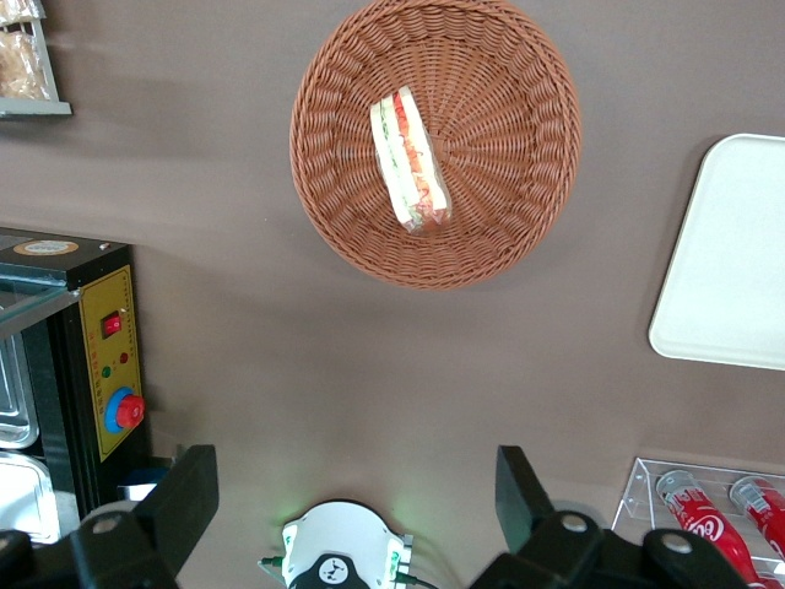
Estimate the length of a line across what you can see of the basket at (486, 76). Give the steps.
Actual span ≈ 29.1 cm
Edges: (291, 144), (579, 144)
Apparent span = 579 − 291 = 288 px
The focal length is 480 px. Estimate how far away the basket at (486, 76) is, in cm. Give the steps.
Distance = focal length × actual span ÷ apparent span = 480 × 29.1 ÷ 288 = 48.5 cm
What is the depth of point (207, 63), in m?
0.52
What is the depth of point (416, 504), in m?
0.71
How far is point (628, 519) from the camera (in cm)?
69.0
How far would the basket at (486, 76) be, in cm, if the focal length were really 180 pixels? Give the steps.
Distance = focal length × actual span ÷ apparent span = 180 × 29.1 ÷ 288 = 18.2 cm
